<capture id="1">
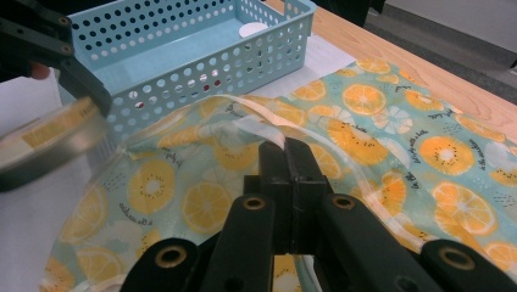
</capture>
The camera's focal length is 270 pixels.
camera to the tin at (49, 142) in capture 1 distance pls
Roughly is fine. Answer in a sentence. From the lens, the tin at (49, 142) in capture 1 is about 132 mm away.
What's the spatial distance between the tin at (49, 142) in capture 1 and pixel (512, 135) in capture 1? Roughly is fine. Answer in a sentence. Taking depth into account, the tin at (49, 142) in capture 1 and pixel (512, 135) in capture 1 are 436 mm apart.
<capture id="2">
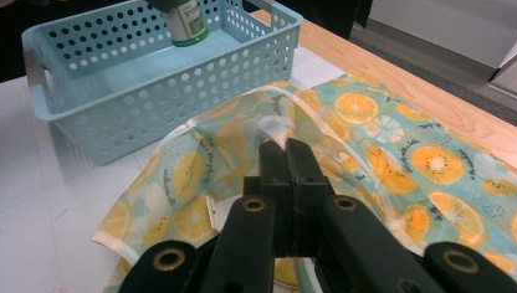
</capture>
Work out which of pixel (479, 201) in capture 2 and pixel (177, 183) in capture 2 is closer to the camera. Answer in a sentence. Weighing pixel (479, 201) in capture 2 against pixel (177, 183) in capture 2 for camera distance, the nearer is pixel (177, 183) in capture 2.
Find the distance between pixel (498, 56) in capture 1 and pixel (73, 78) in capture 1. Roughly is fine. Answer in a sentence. Pixel (73, 78) in capture 1 lies at a distance from pixel (498, 56) in capture 1 of about 1785 mm.
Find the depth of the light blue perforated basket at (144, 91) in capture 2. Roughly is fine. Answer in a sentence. The image puts the light blue perforated basket at (144, 91) in capture 2 at a depth of 260 mm.
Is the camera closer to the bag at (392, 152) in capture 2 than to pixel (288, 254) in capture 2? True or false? false
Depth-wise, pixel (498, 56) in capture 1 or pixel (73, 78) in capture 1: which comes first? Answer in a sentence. Between pixel (498, 56) in capture 1 and pixel (73, 78) in capture 1, the one more in the foreground is pixel (73, 78) in capture 1.
